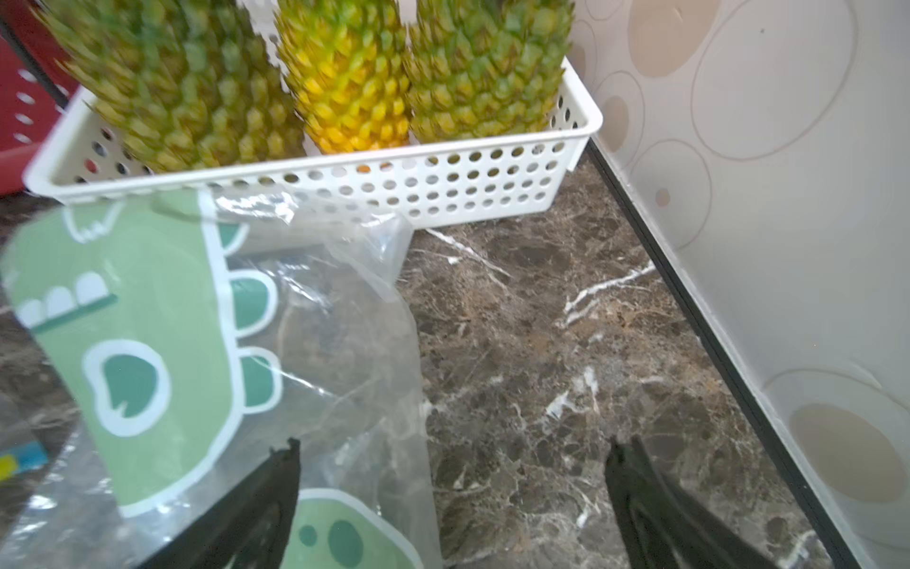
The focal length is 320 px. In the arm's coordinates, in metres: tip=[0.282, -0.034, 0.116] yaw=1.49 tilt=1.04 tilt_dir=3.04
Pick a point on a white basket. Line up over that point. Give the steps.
White basket: at (481, 178)
Where the gripper would land: (446, 483)
Error right in the image: about 0.020 m
Error up in the image: about 0.171 m
Image right, in the arm's axes = (cos(yaw), sin(yaw)) = (cos(1.49), sin(1.49)) = (0.081, 0.997)
Image up, in the arm's axes = (-sin(yaw), cos(yaw)) = (-0.997, 0.081)
Move = error right * image right + error up * image up = 0.020 * (0.081, 0.997) + 0.171 * (-0.997, 0.081) = (-0.169, 0.034) m
New position = tip + move = (0.282, -0.034) + (-0.169, 0.034) = (0.113, 0.000) m
Length of the move = sqrt((-0.169)^2 + 0.034^2) = 0.172 m
Lined up to begin with (within 0.02 m)? 0.172 >= 0.02, so no
